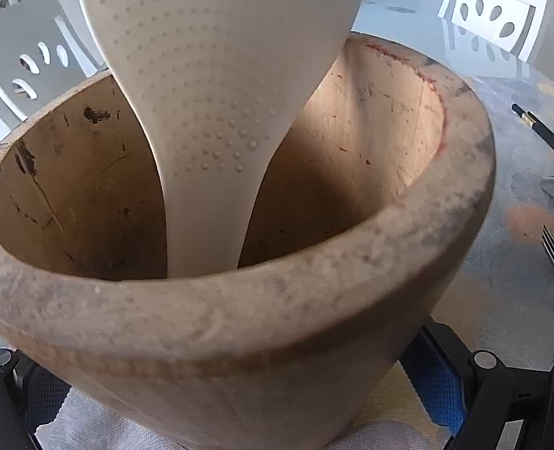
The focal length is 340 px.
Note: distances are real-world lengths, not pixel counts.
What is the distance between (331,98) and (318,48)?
2.3 cm

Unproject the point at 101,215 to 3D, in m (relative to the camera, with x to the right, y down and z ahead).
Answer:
(-0.047, -0.002, 0.083)

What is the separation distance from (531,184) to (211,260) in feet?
0.861

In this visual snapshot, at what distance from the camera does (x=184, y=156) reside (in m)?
0.070

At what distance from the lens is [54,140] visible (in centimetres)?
6.4

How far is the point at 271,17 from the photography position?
2.34 inches

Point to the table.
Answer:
[512,263]

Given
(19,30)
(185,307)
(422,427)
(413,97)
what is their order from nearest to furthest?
1. (185,307)
2. (413,97)
3. (422,427)
4. (19,30)

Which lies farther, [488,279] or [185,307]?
[488,279]

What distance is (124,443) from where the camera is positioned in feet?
0.365

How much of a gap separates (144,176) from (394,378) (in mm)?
130

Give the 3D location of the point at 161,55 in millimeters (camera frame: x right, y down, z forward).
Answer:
(-21, -32, 55)

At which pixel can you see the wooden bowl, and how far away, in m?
[242, 319], 0.029 m

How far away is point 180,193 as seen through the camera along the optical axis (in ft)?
0.244

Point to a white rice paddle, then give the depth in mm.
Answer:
[219, 5], 54 mm

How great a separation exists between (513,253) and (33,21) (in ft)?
2.458

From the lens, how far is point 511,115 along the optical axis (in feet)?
0.959

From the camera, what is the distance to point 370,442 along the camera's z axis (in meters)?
0.115

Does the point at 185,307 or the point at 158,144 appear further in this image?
the point at 158,144

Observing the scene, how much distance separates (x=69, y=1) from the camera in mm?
560
